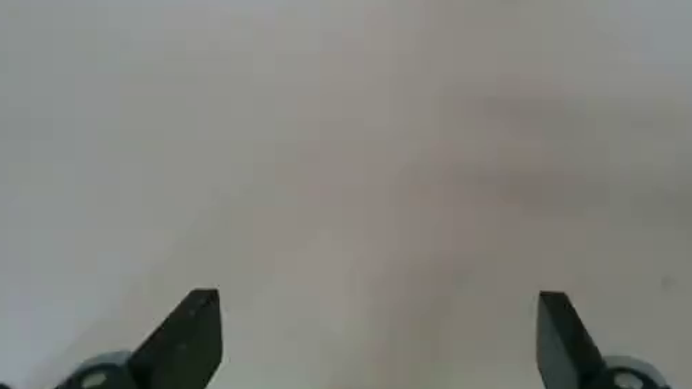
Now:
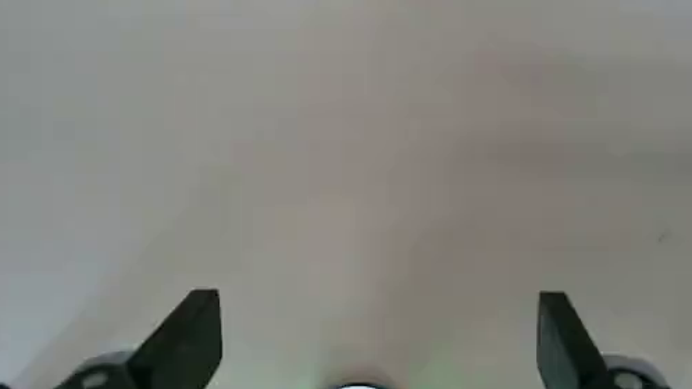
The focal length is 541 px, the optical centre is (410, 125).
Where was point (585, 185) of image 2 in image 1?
[591, 229]
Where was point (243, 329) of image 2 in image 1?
[245, 356]
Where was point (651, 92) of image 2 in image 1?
[657, 143]
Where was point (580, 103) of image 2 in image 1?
[589, 150]
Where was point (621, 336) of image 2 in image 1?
hidden
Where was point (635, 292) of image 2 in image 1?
[634, 337]
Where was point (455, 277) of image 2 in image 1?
[459, 313]
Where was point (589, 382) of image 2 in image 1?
on the gripper
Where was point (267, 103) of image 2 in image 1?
[287, 133]
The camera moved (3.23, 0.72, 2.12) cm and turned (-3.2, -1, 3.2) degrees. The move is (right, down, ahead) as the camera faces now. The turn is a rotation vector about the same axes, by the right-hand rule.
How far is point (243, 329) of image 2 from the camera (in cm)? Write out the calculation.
In image 1: (245, 356)
Lens distortion: small
Without the rotation = (245, 356) rotated by (3.2, 1, -3.2) degrees = (271, 328)
Parallax in x = 271 − 243 = 28 px
Pixels from centre = 271 − 410 = -139 px
Depth = (focal length × move right − pixels from centre × move ahead) / parallax = (541 × 3.23 − (-139) × 2.12) / 28 = (1747.43 − (-294.68)) / 28 = 2042.11 / 28 = 72.9 cm
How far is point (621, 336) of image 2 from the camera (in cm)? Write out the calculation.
In image 1: hidden, so can't triangulate
Estimated depth ≈ 73.7 cm
